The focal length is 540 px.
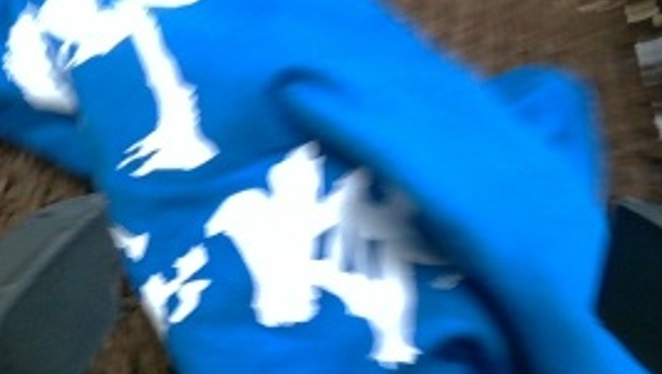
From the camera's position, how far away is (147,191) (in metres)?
0.110

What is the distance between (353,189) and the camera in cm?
11.2

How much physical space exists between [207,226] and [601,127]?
0.151m

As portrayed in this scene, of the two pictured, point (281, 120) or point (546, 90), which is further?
point (546, 90)

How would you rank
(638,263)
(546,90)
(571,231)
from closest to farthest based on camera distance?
(638,263), (571,231), (546,90)

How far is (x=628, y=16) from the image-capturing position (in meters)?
0.220

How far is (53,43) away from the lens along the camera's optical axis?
5.14 inches

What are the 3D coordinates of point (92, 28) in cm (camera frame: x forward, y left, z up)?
(12.3, 5.5, 3.7)

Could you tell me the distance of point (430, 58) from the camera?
0.459ft

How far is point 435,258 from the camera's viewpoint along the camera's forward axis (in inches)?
4.38

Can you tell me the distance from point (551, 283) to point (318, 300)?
0.151 feet

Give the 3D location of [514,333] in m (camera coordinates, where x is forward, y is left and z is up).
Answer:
(0.109, -0.037, -0.030)

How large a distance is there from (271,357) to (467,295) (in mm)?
41

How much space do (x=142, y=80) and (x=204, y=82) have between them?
0.047 feet

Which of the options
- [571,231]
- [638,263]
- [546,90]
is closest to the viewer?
[638,263]

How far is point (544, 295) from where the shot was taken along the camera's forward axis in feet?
0.348

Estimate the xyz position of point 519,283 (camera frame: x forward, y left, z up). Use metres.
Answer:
(0.105, -0.036, -0.019)

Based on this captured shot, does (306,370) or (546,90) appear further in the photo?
(546,90)

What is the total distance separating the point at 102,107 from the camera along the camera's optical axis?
0.115 meters

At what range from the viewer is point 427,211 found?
0.105 meters

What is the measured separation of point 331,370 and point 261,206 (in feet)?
0.117

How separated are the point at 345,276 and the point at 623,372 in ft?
0.190
